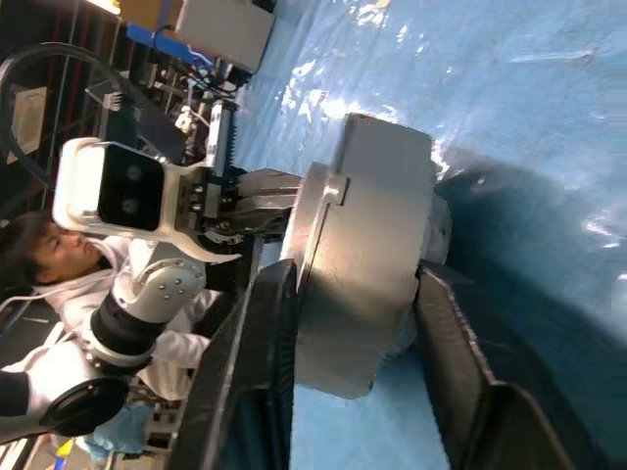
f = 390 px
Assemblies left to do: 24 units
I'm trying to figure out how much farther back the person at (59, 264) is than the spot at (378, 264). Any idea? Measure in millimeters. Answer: 857 millimetres.
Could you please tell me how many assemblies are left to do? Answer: There are 24 units left to do.
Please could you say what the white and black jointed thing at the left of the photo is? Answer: A robot arm
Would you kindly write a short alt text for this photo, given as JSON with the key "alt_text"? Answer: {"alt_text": "Black gripper fingers around a grey object over a shiny blue surface, with a robot arm and a person in the background."}
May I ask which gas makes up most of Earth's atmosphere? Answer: Nitrogen
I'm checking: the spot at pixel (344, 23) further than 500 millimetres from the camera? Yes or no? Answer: No.
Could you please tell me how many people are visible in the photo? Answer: There is one person visible.
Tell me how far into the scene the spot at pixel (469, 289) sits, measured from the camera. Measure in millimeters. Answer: 74 millimetres.
